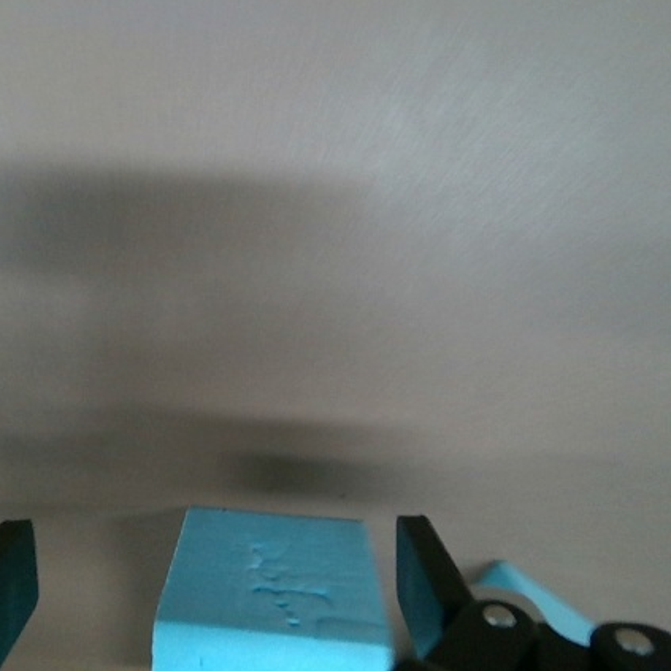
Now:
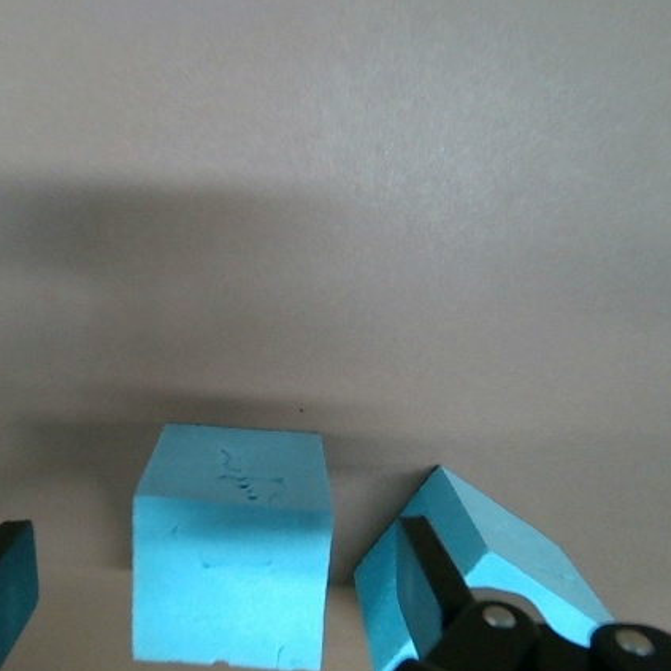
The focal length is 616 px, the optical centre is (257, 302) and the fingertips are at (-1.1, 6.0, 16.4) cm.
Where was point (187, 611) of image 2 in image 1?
out of view
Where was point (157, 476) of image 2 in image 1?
[180, 589]
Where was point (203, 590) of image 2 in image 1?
out of view
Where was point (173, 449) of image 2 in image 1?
[197, 547]
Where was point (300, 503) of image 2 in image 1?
[350, 632]
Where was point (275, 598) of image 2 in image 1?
out of view
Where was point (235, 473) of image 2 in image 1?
[271, 584]
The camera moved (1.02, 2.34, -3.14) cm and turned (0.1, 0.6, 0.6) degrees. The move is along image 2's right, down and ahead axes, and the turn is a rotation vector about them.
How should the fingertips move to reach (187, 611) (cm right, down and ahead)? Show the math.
In image 1: out of view, so can't triangulate
Depth ≈ 19.4 cm
Right of the camera = (x - centre x) × depth / focal length = (187 - 257) × 19.4 / 616 = -2.2 cm
Down from the camera = (y - centre y) × depth / focal length = (611 - 302) × 19.4 / 616 = 9.7 cm
From the fingertips = (right, down, depth) - fingertips = (-2.2, 9.7, 19.4) - (-1.1, 6.0, 16.4) = (-1.1, 3.7, 3.0) cm
Between the fingers? no
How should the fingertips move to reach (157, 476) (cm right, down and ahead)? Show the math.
In image 1: (180, 589)
Lens distortion: small
Corrected for the turn = (180, 589) rotated by (-0.1, -0.6, -0.6) degrees = (176, 592)
Parallax in y = 592 - 476 = 116 px
Pixels from centre = 592 - 302 = 290 px
Depth = (focal length × move down - pixels from centre × move ahead) / parallax = (616 × 2.34 - 290 × (-3.14)) / 116 = (1441.44 - (-910.6)) / 116 = 2352.04 / 116 = 20.3 cm
Right of the camera = (x - centre x) × depth / focal length = (157 - 257) × 20.3 / 616 = -3.3 cm
Down from the camera = (y - centre y) × depth / focal length = (476 - 302) × 20.3 / 616 = 5.7 cm
From the fingertips = (right, down, depth) - fingertips = (-3.3, 5.7, 20.3) - (-1.1, 6.0, 16.4) = (-2.2, -0.3, 3.9) cm
Between the fingers? no
